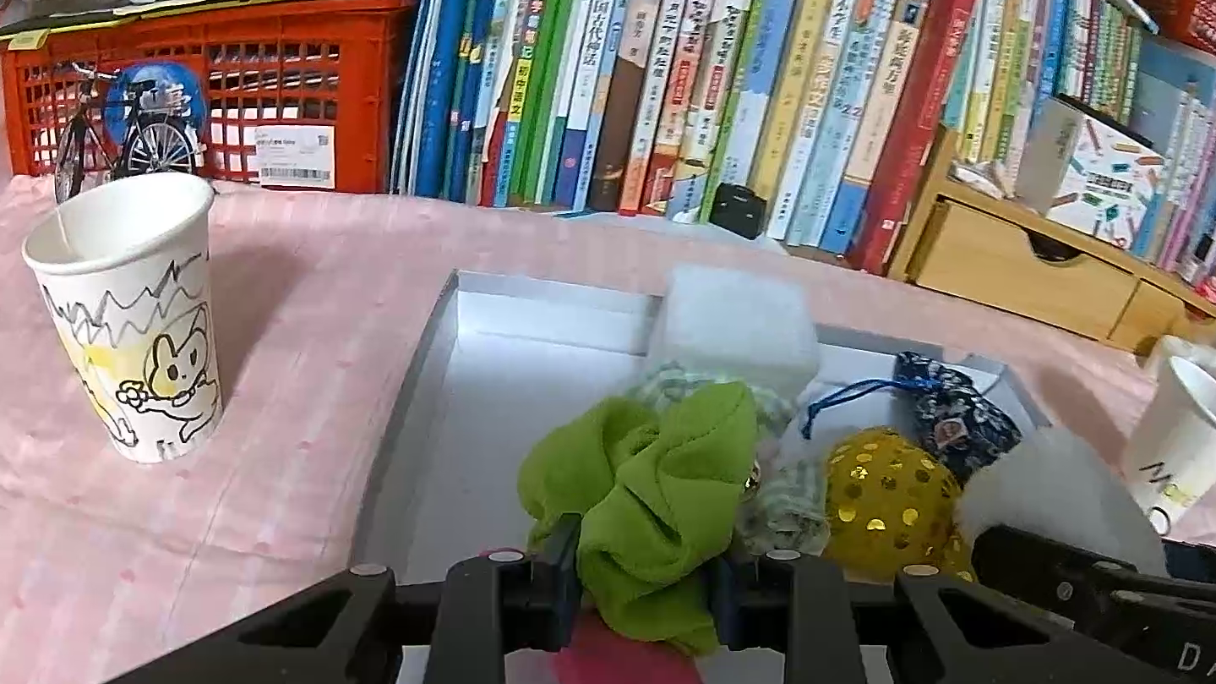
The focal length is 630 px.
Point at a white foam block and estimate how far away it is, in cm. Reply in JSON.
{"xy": [738, 335], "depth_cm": 23.1}
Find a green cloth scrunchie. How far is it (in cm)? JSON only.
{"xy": [653, 487], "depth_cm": 12.7}
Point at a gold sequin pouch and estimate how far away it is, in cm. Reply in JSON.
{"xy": [890, 504], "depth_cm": 20.7}
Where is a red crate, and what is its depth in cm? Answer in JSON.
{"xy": [214, 85], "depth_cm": 30.7}
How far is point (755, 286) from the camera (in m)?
0.247
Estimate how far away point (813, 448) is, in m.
0.268
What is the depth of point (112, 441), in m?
0.179
